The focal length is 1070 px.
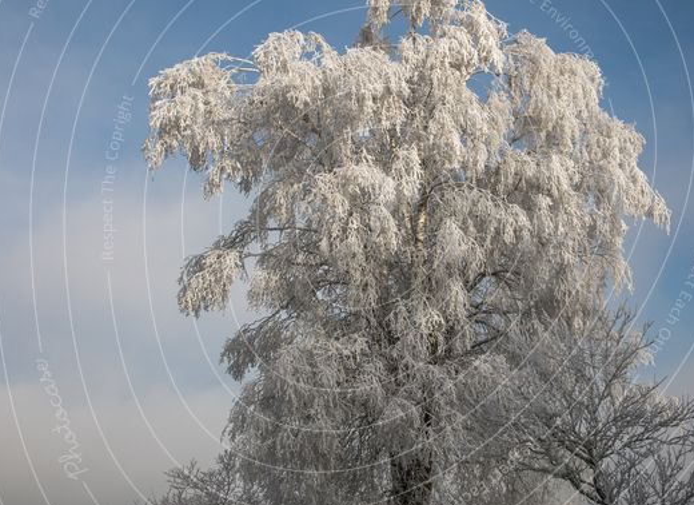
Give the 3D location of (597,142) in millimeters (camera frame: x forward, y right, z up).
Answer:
(19873, 4699, 2069)

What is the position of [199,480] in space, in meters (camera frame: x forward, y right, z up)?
(18.02, -2.48, -3.83)

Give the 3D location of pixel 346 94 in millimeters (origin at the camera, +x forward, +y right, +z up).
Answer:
(17393, -10, 2582)

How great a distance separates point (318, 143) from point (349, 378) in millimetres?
4157

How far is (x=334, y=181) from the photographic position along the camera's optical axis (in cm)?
1673

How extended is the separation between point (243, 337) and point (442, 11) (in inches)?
265

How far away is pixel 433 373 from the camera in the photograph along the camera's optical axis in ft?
55.7

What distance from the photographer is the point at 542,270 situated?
18.4 m

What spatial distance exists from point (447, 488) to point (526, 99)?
23.9 feet

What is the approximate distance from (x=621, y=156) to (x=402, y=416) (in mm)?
6897

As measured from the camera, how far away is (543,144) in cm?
1930

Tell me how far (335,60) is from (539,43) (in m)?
4.08

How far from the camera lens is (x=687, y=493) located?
14.1 metres

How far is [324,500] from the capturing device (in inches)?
654

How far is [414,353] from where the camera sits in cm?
1734

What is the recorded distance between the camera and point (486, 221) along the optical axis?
17809 millimetres

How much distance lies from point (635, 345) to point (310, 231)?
5834mm

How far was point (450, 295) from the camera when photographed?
57.3ft
